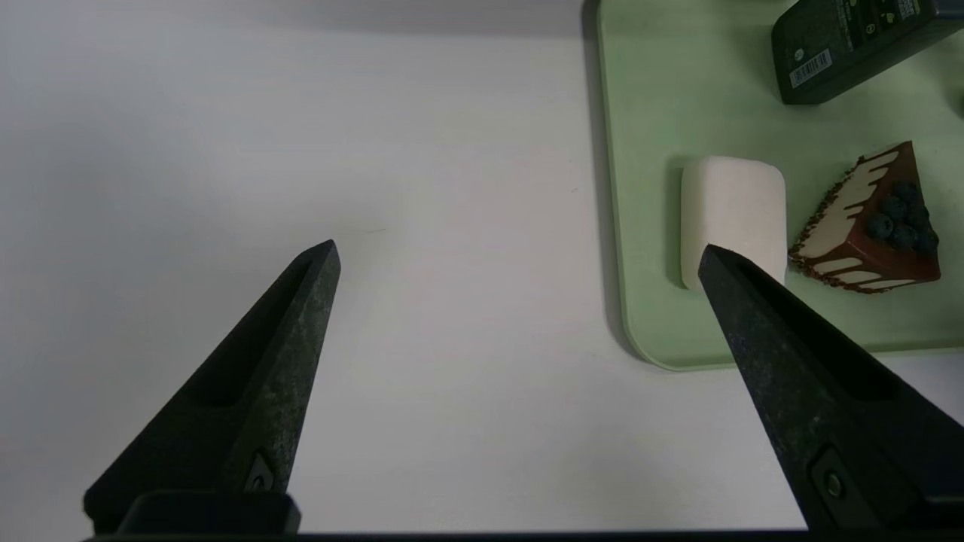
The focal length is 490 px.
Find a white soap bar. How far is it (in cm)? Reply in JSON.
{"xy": [731, 190], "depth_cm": 29.7}
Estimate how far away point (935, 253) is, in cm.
29.2
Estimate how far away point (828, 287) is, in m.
0.33
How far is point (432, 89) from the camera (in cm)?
30.9
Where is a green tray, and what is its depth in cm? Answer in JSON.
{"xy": [694, 106], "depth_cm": 33.3}
